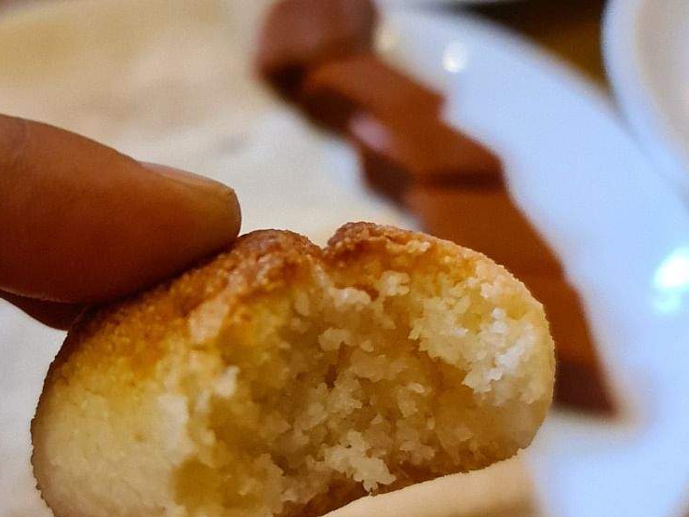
distance camera to the bitten cookie at (286, 391) ... 0.108 m.
the bitten cookie at (286, 391) real-world length ... 0.042 m.
